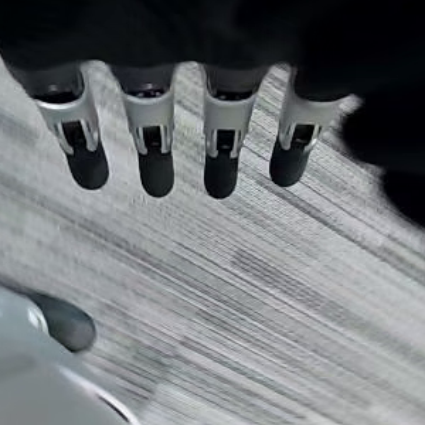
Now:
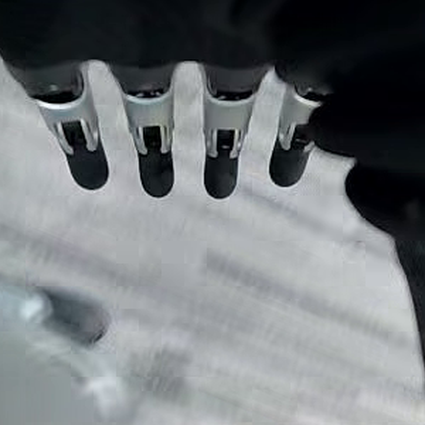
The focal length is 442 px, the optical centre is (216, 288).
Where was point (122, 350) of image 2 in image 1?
[141, 339]
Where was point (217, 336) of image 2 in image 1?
[235, 334]
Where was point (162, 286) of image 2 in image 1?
[186, 280]
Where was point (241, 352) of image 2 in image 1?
[257, 352]
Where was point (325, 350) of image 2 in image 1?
[339, 359]
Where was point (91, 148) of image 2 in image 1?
on the gripper
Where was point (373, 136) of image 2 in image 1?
on the gripper
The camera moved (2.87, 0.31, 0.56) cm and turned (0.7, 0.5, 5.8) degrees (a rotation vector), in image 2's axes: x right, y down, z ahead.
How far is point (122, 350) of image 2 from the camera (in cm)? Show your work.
Same point in image 1: (141, 339)
Lens distortion: small
Corrected for the turn = (141, 339) rotated by (-0.7, -0.5, -5.8) degrees = (143, 352)
Shift in x = 143 - 122 = 21 px
Pixels from centre = 143 - 216 = -73 px
Depth = (focal length * move right - pixels from centre * move ahead) / shift = (442 * 2.87 - (-73) * 0.56) / 21 = (1268.54 - (-40.88)) / 21 = 1309.42 / 21 = 62.4 cm
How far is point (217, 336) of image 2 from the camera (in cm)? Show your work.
Same point in image 1: (235, 334)
Lens distortion: small
Corrected for the turn = (235, 334) rotated by (-0.7, -0.5, -5.8) degrees = (236, 337)
Shift in x = 236 - 217 = 19 px
Pixels from centre = 236 - 216 = 20 px
Depth = (focal length * move right - pixels from centre * move ahead) / shift = (442 * 2.87 - 20 * 0.56) / 19 = (1268.54 - 11.2) / 19 = 1257.34 / 19 = 66.2 cm
